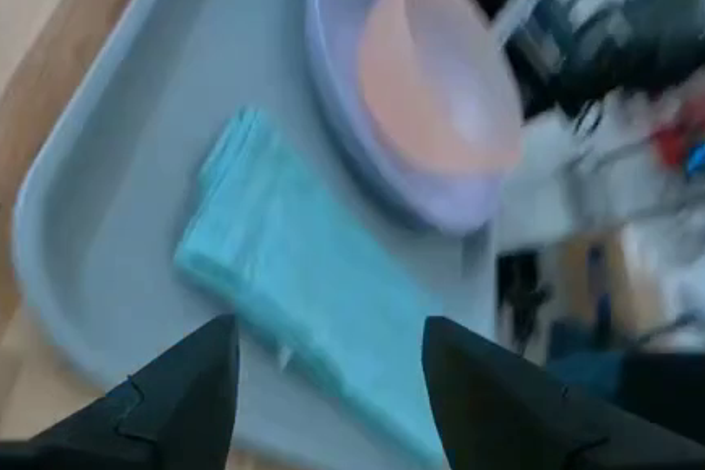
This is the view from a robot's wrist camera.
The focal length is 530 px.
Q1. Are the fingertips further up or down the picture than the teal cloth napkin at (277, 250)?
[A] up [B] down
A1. B

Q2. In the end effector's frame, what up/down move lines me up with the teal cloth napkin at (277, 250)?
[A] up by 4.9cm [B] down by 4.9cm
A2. B

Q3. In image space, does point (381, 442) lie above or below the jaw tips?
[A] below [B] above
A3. A

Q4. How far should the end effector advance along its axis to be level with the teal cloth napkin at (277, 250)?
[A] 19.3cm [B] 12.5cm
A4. A

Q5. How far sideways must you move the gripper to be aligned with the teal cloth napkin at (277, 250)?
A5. Left by 1.8cm.

